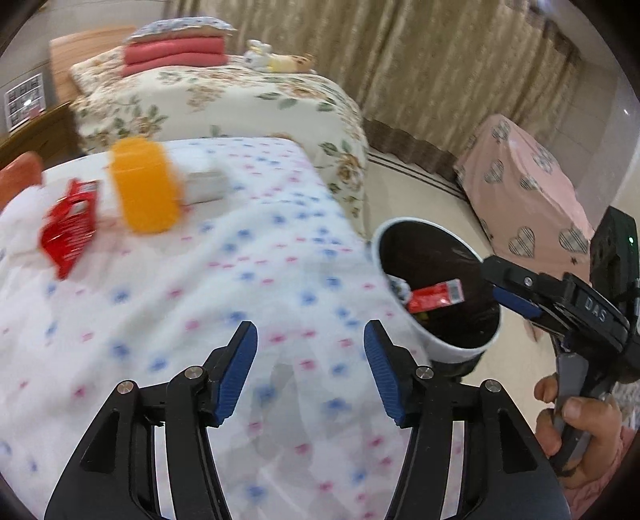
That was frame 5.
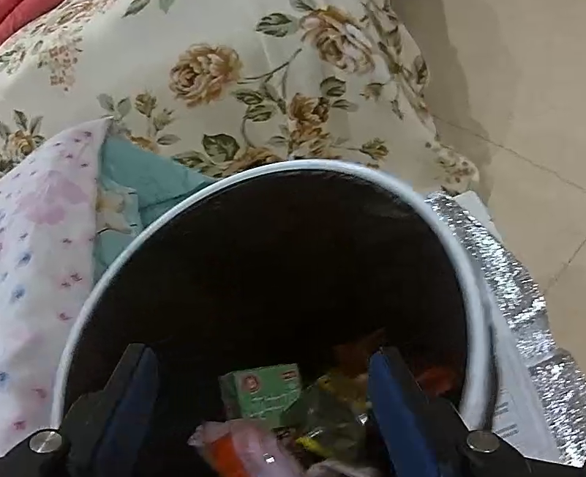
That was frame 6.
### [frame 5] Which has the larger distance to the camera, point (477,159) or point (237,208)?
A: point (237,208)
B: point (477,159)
B

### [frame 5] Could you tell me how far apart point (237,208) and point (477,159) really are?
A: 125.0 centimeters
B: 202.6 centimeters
B

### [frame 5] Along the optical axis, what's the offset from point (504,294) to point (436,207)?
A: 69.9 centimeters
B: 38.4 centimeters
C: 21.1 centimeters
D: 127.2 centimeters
D

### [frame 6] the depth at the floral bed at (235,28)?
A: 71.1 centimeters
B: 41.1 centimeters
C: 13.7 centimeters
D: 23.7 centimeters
A

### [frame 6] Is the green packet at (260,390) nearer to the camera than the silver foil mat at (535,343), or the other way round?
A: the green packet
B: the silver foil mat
A

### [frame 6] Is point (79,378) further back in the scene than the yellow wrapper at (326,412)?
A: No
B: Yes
A

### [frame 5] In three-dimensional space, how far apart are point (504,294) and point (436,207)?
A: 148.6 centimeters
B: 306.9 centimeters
A

